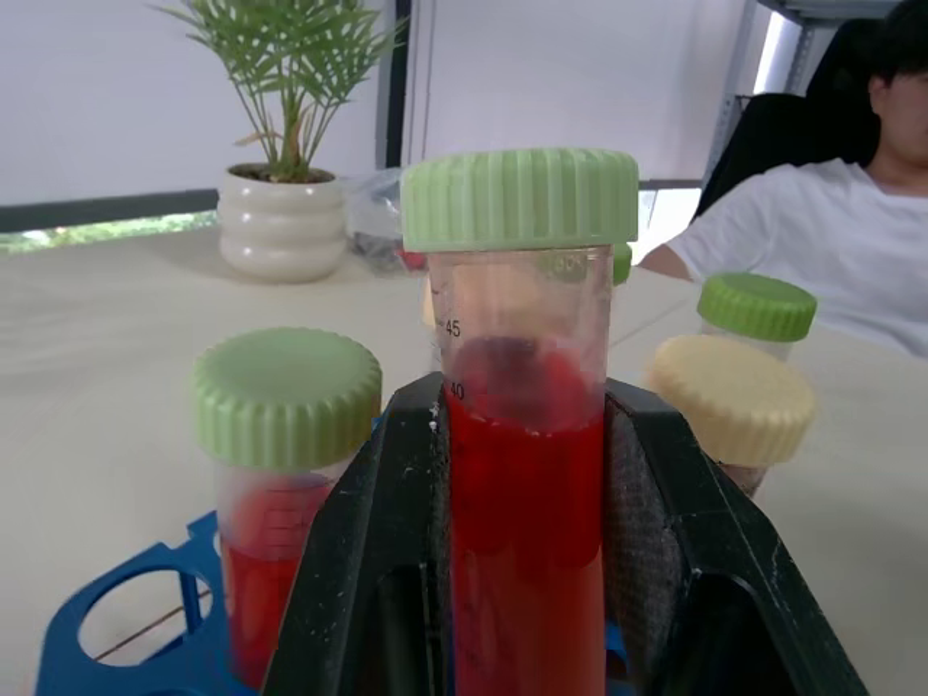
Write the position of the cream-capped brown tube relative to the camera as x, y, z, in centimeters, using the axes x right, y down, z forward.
5.9, 1.1, 11.8
